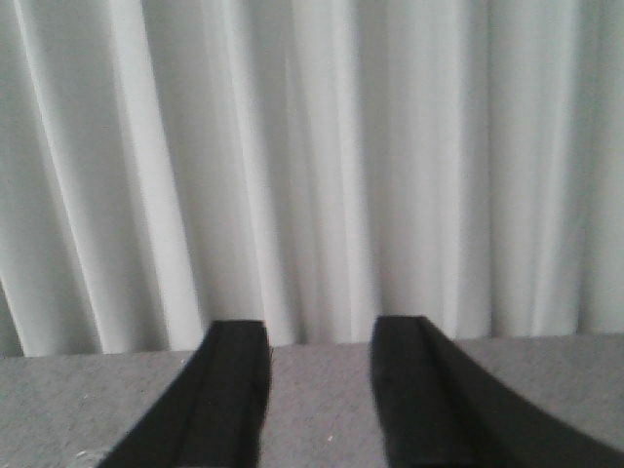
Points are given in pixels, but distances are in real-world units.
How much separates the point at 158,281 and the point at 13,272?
21.5 centimetres

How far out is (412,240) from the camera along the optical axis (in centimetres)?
67.6

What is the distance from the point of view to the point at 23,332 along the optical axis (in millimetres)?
780

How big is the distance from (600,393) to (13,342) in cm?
89.1

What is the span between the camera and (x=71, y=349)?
31.65 inches

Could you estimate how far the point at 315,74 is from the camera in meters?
0.62

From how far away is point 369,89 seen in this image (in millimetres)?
613

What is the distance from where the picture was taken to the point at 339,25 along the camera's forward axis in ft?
1.90

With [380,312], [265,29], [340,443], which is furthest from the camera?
[380,312]

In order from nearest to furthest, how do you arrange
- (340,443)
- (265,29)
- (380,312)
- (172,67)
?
(340,443)
(265,29)
(172,67)
(380,312)

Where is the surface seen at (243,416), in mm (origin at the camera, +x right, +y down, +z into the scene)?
(-11, 31, 76)

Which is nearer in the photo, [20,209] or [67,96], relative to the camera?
[67,96]

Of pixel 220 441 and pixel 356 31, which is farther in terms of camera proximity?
pixel 356 31

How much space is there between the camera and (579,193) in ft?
2.04

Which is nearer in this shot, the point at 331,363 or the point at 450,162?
the point at 450,162

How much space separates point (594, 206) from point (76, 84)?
718 millimetres

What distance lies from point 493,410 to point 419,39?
58.8 cm

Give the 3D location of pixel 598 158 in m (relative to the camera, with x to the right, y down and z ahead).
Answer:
(0.363, -0.084, 0.620)

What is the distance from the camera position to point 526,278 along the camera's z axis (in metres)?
0.68

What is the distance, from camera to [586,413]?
0.55m

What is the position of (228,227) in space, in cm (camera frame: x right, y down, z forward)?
(-13.4, 0.6, 73.0)

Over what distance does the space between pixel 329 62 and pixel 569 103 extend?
29.8 centimetres

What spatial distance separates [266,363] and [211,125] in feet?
2.00
